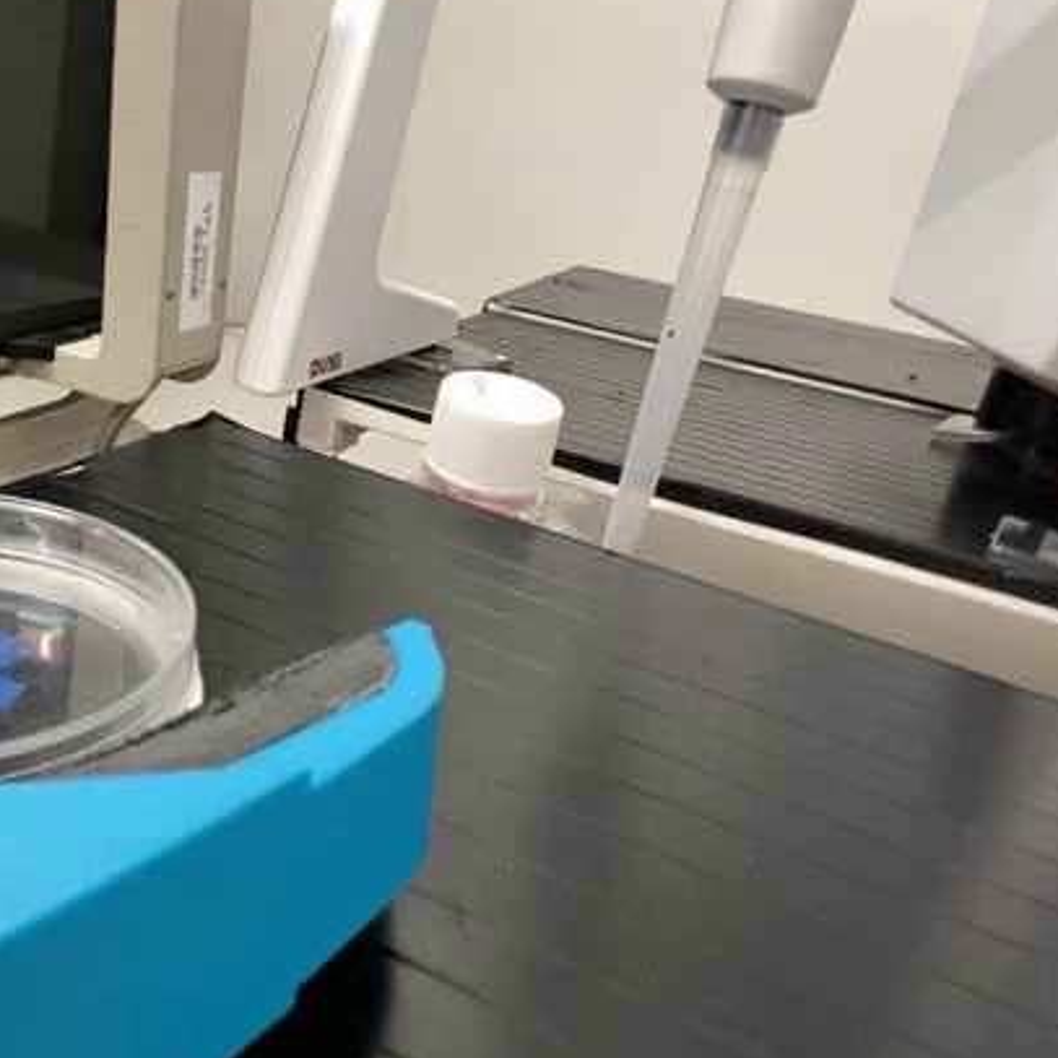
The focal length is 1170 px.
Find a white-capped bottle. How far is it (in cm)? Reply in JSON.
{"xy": [495, 432], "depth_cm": 34.5}
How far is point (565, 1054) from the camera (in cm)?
15.9
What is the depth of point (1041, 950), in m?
0.197
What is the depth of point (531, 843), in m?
0.200
